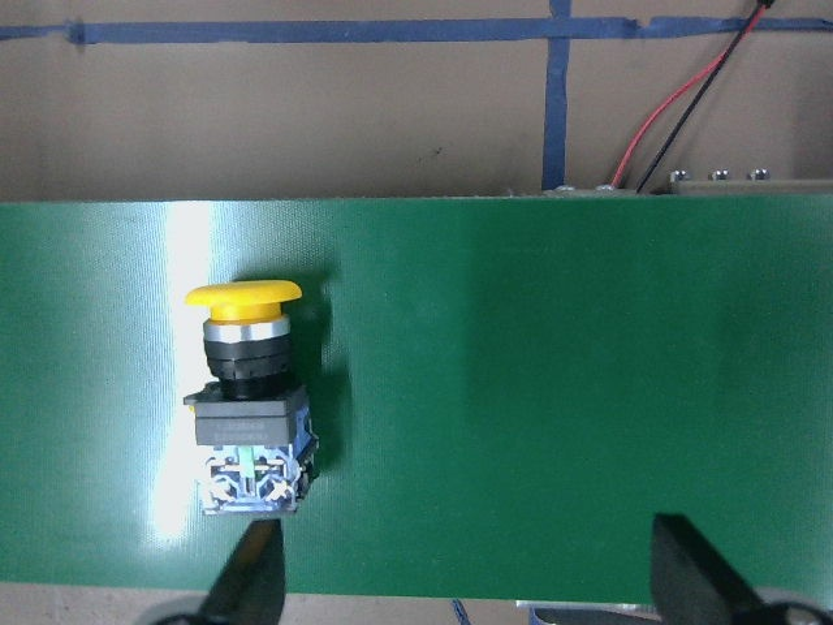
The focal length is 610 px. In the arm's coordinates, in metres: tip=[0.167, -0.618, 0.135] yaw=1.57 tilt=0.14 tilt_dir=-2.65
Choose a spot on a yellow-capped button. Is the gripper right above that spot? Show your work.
Yellow-capped button: at (236, 302)
Where the gripper would land: (463, 468)
Offset right in the picture ≈ -0.074 m
Offset up in the picture ≈ 0.063 m
Picture right, in the arm's axes = (cos(yaw), sin(yaw)) = (cos(1.57), sin(1.57)) = (0.001, 1.000)
Picture up, in the arm's axes = (-sin(yaw), cos(yaw)) = (-1.000, 0.001)
Move = offset right × picture right + offset up × picture up = -0.074 × (0.001, 1.000) + 0.063 × (-1.000, 0.001) = (-0.063, -0.074) m
New position = tip + move = (0.167, -0.618) + (-0.063, -0.074) = (0.104, -0.692) m
Distance to move = √((-0.063)² + (-0.074)²) = 0.097 m
Lined up (within 0.02 m)? 0.097 ≥ 0.02, so no
